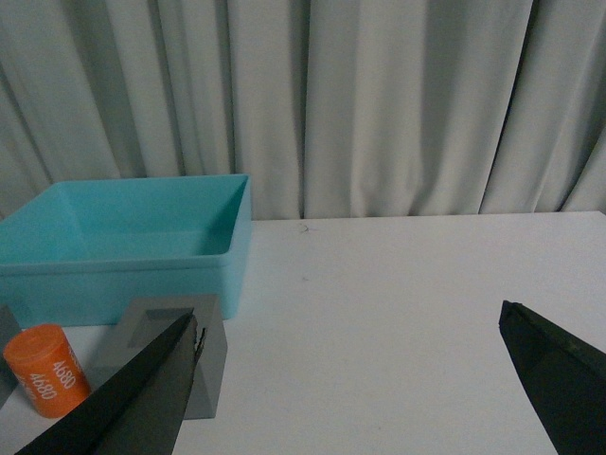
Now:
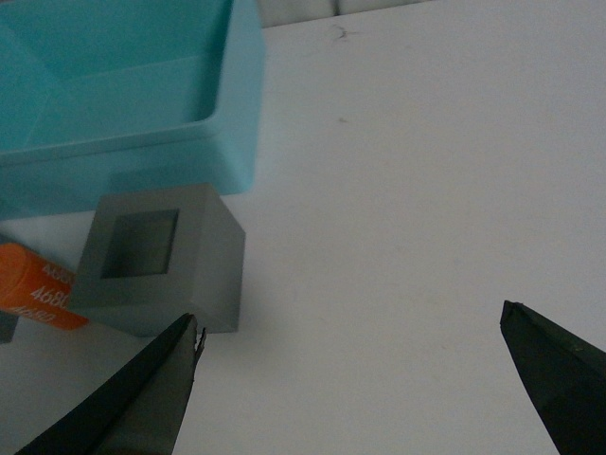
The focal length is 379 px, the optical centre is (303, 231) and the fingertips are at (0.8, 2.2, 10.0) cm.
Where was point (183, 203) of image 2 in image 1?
[197, 304]
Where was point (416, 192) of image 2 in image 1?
[355, 325]
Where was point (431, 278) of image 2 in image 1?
[368, 380]
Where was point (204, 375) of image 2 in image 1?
[182, 448]
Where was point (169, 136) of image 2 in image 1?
[193, 262]
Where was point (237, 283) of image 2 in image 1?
[219, 379]
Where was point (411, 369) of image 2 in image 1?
[354, 443]
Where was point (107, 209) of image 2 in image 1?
[138, 304]
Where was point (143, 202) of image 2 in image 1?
[166, 302]
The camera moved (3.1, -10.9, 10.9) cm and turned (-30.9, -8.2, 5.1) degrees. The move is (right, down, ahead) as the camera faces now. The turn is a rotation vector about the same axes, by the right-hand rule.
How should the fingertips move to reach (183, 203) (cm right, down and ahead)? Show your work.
Match in image 1: (197, 304)
Lens distortion: small
Without the rotation = (197, 304) rotated by (30.9, 8.2, -5.1) degrees = (249, 101)
Disparity in y = 101 − 203 = -102 px
Pixels from centre = 101 − 231 = -130 px
Depth = (focal length × move down − pixels from centre × move ahead) ÷ disparity = (379 × (-10.9) − (-130) × 10.9) ÷ (-102) = (-4131.1 − (-1417)) ÷ (-102) = -2714.1 ÷ (-102) = 26.6 cm
Right of the camera = (x − centre x) × depth ÷ focal length = (183 − 303) × 26.6 ÷ 379 = -8.4 cm
Down from the camera = (y − centre y) × depth ÷ focal length = (203 − 231) × 26.6 ÷ 379 = -2.0 cm
From the fingertips = (right, down, depth) − fingertips = (-8.4, -2.0, 26.6) − (0.8, 2.2, 10.0) = (-9.2, -4.2, 16.6) cm
Is that point where the fingertips would close? no
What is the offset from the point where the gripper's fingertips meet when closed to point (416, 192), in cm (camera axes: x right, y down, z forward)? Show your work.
Match in image 1: (355, 325)
Lens distortion: small
Without the rotation = (355, 325) rotated by (30.9, 8.2, -5.1) degrees = (414, 107)
Disparity in y = 107 − 192 = -85 px
Pixels from centre = 107 − 231 = -124 px
Depth = (focal length × move down − pixels from centre × move ahead) ÷ disparity = (379 × (-10.9) − (-124) × 10.9) ÷ (-85) = (-4131.1 − (-1351.6)) ÷ (-85) = -2779.5 ÷ (-85) = 32.7 cm
Right of the camera = (x − centre x) × depth ÷ focal length = (416 − 303) × 32.7 ÷ 379 = 9.7 cm
Down from the camera = (y − centre y) × depth ÷ focal length = (192 − 231) × 32.7 ÷ 379 = -3.4 cm
From the fingertips = (right, down, depth) − fingertips = (9.7, -3.4, 32.7) − (0.8, 2.2, 10.0) = (8.9, -5.6, 22.7) cm
Is that point where the fingertips would close? no
